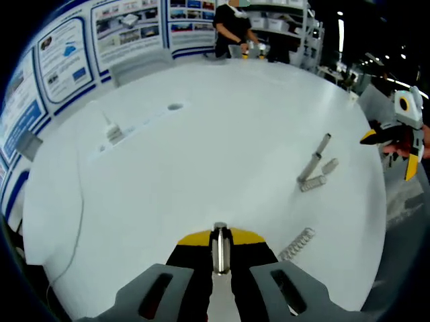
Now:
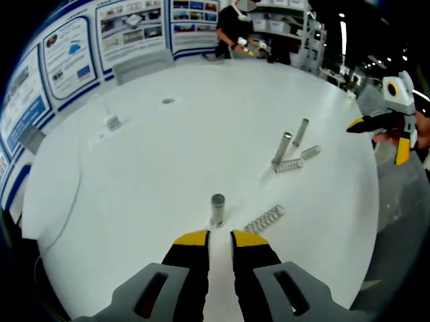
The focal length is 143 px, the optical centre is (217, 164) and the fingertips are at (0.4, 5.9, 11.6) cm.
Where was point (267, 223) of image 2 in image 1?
[299, 246]
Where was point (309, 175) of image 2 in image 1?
[330, 191]
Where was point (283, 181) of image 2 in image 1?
[308, 200]
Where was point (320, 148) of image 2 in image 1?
[337, 161]
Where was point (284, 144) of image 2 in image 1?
[313, 164]
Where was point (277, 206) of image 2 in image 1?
[307, 229]
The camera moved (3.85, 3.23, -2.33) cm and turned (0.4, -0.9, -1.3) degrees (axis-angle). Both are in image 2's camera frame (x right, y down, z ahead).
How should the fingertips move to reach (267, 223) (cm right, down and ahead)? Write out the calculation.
Same point in image 1: (299, 246)
Lens distortion: too large to triangulate
Depth by eye ≈ 15.1 cm
Right of the camera ≈ 5.9 cm
Down from the camera ≈ 6.9 cm
From the fingertips = (right, down, depth) − fingertips = (5.9, 6.9, 15.1) − (0.4, 5.9, 11.6) = (5.5, 1.0, 3.5) cm
Between the fingers? no
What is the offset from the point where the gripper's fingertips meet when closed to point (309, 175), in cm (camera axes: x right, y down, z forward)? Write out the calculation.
Same point in image 1: (330, 191)
Lens distortion: too large to triangulate
Depth by eye ≈ 20.0 cm
Right of the camera ≈ 15.2 cm
Down from the camera ≈ 1.8 cm
From the fingertips = (right, down, depth) − fingertips = (15.2, 1.8, 20.0) − (0.4, 5.9, 11.6) = (14.8, -4.1, 8.4) cm
Between the fingers? no
